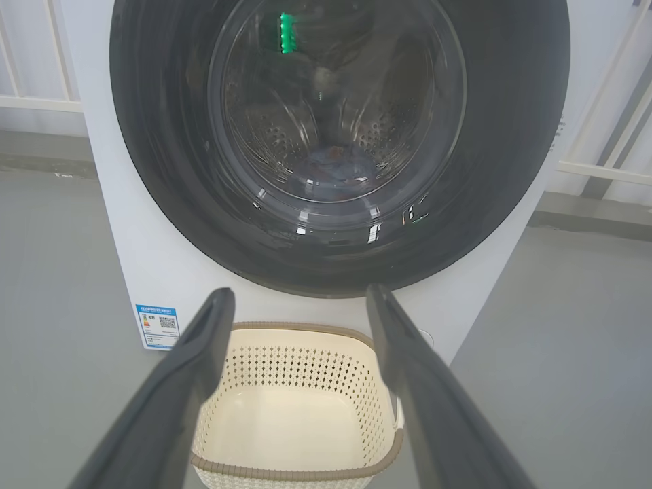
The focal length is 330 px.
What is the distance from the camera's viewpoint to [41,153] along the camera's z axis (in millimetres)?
965

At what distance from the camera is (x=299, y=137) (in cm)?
41.6

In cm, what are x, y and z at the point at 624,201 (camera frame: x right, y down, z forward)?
(126.3, -18.3, 140.3)

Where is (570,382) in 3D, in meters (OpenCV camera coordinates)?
(0.487, 0.275, 0.667)

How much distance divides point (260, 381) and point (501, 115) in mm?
520

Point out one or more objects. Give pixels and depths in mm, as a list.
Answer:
- drum [343, 164]: 433 mm

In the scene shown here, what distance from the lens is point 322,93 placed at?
1.267ft

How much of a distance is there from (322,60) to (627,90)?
1.404m

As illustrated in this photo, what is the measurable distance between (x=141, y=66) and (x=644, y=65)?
5.235 feet

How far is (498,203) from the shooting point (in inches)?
15.55

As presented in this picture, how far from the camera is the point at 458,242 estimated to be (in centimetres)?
42.3

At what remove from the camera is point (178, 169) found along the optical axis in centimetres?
37.4

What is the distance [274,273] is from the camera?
446 mm

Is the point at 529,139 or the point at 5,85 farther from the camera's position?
the point at 5,85

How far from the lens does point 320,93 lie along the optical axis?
386 mm

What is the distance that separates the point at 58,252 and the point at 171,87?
2.051ft

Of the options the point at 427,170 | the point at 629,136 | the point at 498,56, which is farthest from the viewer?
the point at 629,136
